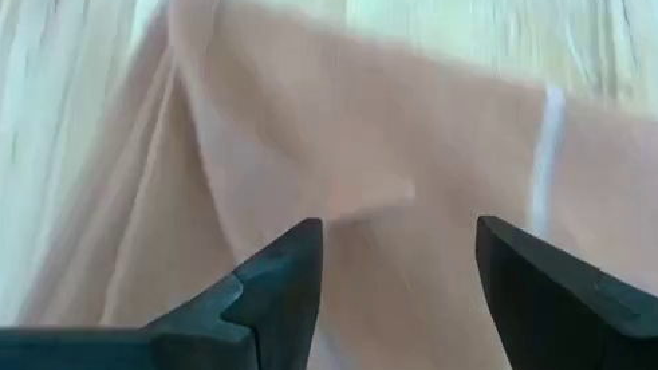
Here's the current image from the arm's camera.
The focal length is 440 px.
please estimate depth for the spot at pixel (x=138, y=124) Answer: ~17.3 cm.
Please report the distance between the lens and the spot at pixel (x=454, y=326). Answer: ~16.1 cm.
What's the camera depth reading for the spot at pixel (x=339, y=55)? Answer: ~18.1 cm.
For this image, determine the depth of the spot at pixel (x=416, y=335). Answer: ~16.1 cm.
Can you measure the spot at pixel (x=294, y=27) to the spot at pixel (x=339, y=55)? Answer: ~2.3 cm.
